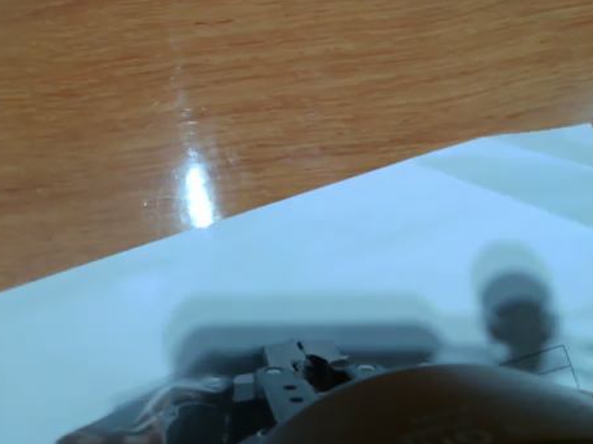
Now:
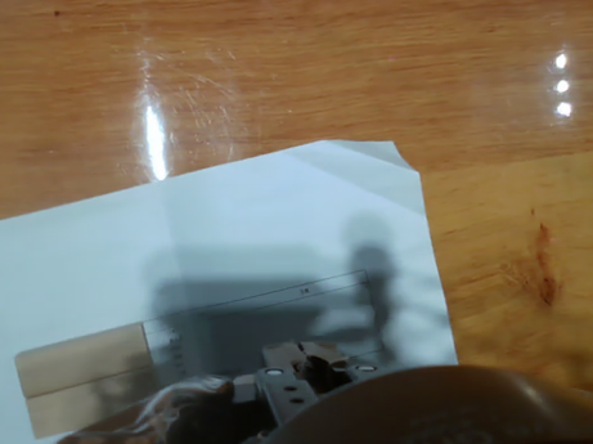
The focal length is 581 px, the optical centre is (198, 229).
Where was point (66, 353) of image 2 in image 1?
out of view
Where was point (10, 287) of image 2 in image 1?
out of view
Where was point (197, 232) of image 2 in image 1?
[281, 305]
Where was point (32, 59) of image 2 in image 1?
[6, 51]
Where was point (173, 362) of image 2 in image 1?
out of view
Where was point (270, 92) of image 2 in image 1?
[383, 71]
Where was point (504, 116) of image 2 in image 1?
out of view
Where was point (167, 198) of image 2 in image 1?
[228, 252]
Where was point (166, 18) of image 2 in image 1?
out of view
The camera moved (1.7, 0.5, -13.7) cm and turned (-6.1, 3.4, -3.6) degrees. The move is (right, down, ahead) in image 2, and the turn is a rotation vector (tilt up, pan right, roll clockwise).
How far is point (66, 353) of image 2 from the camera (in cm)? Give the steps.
Same point in image 1: out of view, so can't triangulate
Estimated depth ≈ 35.1 cm
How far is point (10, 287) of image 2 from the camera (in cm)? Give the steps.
Same point in image 1: out of view, so can't triangulate
Estimated depth ≈ 34.8 cm
